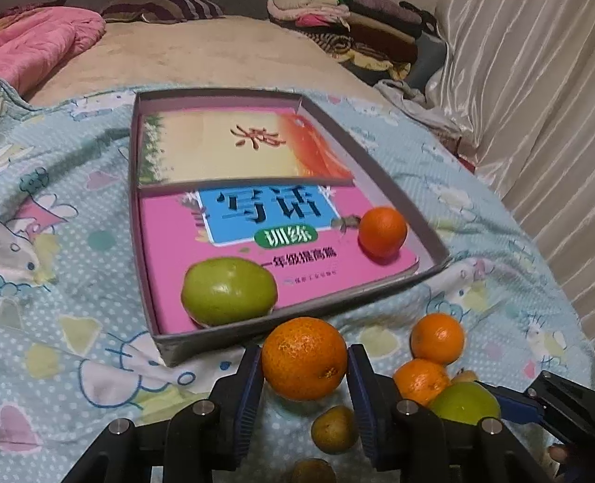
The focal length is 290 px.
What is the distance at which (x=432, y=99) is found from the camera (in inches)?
57.63

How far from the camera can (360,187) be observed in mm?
296

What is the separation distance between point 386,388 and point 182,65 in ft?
1.960

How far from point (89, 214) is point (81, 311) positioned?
7.9 centimetres

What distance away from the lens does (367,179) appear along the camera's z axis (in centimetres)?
29.5

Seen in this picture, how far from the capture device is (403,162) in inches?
14.85

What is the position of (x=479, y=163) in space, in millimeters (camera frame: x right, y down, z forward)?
(988, -467, 1324)

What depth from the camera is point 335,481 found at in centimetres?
10.7

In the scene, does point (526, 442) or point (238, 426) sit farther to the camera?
point (526, 442)

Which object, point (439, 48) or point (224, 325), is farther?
point (439, 48)

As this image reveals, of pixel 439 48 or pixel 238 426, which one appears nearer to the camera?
pixel 238 426

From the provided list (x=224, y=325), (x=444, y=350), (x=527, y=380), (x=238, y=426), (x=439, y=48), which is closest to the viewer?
(x=238, y=426)

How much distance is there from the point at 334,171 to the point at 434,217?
4.69 inches

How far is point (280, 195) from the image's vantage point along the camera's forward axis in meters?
0.247

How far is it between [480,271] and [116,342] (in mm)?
299

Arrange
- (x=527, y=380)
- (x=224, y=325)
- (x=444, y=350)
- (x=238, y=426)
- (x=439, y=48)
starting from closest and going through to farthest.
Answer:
(x=238, y=426) < (x=224, y=325) < (x=444, y=350) < (x=527, y=380) < (x=439, y=48)

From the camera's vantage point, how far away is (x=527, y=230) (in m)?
1.165

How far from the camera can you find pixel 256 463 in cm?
10.7

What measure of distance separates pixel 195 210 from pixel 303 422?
164mm

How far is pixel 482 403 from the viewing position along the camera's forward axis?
10.1cm

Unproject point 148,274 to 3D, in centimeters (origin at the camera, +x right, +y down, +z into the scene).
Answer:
(-9.3, 1.9, 16.2)

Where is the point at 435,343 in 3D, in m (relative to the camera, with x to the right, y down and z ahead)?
(0.090, 0.065, 0.163)

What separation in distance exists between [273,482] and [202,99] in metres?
0.376
